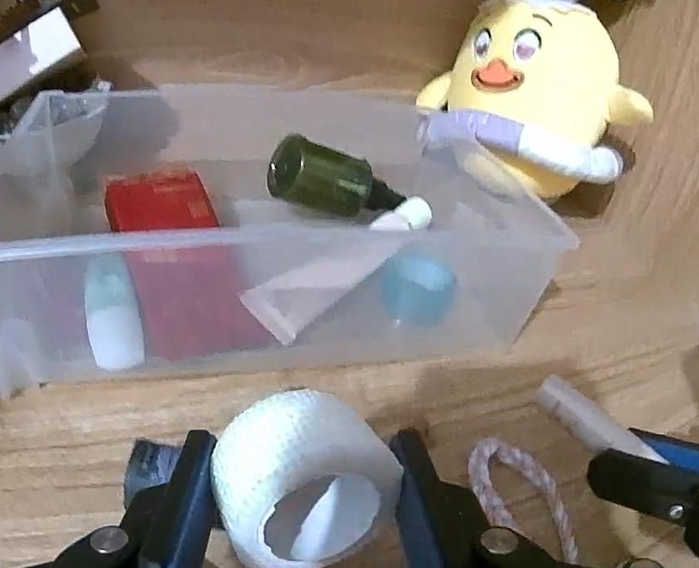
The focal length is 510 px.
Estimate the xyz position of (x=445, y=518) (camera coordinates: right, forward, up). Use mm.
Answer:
(19, 86, -43)

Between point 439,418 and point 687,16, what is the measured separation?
379mm

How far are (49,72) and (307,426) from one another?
30.3 cm

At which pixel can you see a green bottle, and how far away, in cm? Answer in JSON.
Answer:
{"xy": [323, 176], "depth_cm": 29.4}

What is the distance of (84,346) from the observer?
0.177 meters

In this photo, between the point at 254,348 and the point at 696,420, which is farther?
the point at 696,420

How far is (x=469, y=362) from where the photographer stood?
0.821ft

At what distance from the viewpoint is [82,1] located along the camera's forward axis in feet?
0.912

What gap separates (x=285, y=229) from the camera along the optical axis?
172 mm

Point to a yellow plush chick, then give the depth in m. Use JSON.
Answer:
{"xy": [541, 106], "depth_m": 0.338}

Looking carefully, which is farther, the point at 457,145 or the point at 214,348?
the point at 457,145

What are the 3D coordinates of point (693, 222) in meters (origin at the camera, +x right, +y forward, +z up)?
(0.279, 0.340, 0.054)

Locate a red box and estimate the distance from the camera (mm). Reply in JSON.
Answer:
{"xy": [162, 201], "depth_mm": 259}

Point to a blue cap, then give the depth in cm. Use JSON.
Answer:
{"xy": [418, 288], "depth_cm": 20.8}

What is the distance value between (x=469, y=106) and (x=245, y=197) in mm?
191

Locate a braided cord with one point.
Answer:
(481, 474)

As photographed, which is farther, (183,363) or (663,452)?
(183,363)

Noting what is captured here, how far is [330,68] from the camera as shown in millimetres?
416

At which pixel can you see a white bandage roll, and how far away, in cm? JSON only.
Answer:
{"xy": [298, 473], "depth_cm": 9.4}

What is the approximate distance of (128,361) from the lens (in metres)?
0.190

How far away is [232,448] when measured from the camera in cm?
10.1

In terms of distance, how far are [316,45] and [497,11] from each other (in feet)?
0.506

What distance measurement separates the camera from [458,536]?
0.081 m
